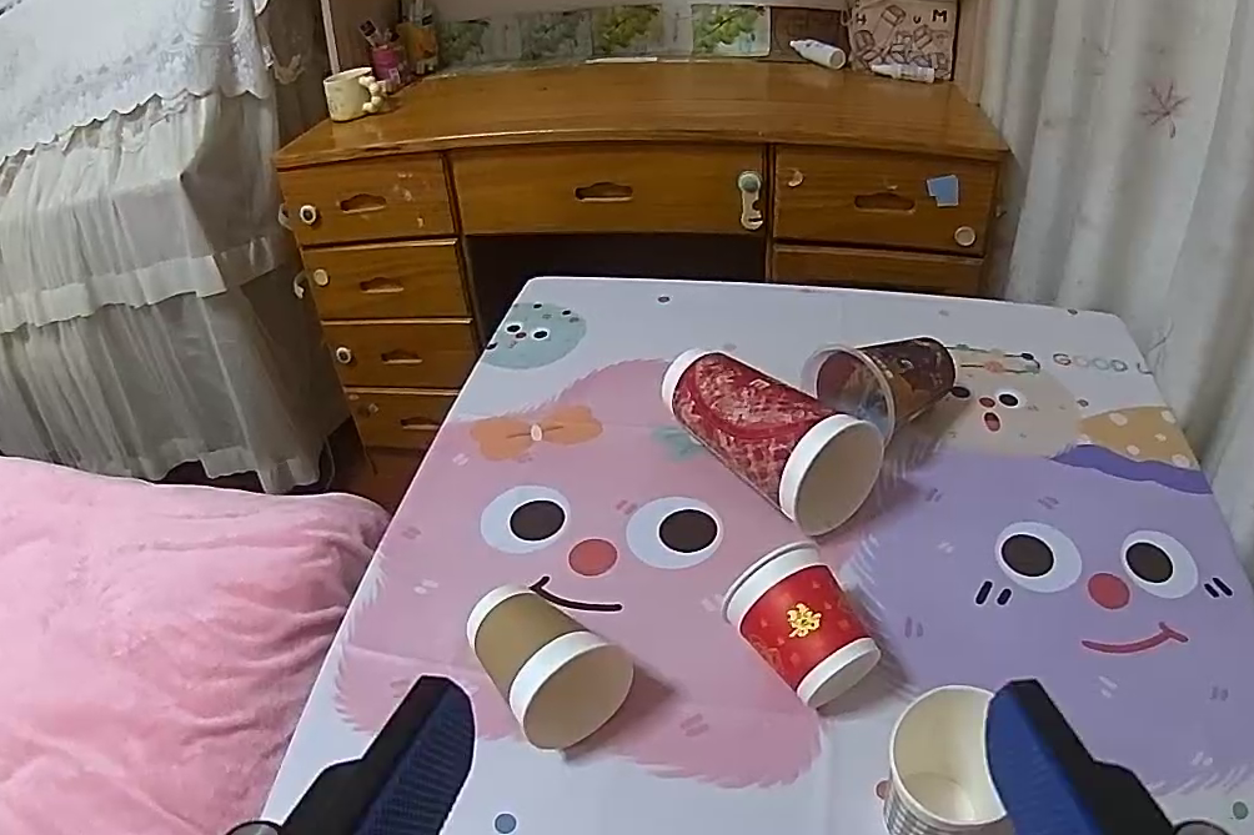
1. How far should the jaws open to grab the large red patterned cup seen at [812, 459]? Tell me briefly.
About 8.4 centimeters.
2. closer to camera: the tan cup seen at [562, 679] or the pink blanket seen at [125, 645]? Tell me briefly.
The nearer one is the tan cup.
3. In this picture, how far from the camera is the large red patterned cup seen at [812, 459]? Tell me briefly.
The depth is 57.8 centimeters.
